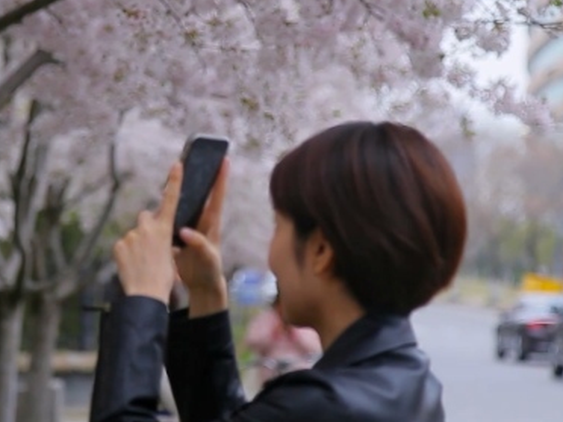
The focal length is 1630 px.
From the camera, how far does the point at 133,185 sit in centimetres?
1954

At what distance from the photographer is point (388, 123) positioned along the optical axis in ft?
7.61

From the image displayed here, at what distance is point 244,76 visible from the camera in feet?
24.4

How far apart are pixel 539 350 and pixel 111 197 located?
987 inches

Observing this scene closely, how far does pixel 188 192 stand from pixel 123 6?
4200 millimetres

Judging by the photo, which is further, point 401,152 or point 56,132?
point 56,132

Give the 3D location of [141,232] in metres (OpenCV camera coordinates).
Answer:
(-0.20, 0.03, 2.30)

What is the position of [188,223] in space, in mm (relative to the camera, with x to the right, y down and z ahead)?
(-139, 18, 2440)

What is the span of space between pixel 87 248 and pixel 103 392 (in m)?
10.9

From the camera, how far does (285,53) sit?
7.21m

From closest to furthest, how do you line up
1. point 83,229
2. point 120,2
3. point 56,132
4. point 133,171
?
point 120,2, point 56,132, point 133,171, point 83,229

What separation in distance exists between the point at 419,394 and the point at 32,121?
8189 mm

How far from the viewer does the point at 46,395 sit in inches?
606

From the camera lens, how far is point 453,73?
7283mm

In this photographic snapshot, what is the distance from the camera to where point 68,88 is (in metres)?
7.79

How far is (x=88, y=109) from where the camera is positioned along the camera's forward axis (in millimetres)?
8051

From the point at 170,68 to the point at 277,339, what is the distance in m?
2.71

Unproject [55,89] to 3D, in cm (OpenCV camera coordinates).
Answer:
(-110, -59, 790)

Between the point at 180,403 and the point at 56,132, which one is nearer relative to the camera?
the point at 180,403

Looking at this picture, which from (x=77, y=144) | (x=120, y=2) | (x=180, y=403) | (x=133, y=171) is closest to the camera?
(x=180, y=403)

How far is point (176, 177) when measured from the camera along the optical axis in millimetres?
2363

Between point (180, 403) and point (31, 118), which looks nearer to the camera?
point (180, 403)

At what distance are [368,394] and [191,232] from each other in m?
0.46
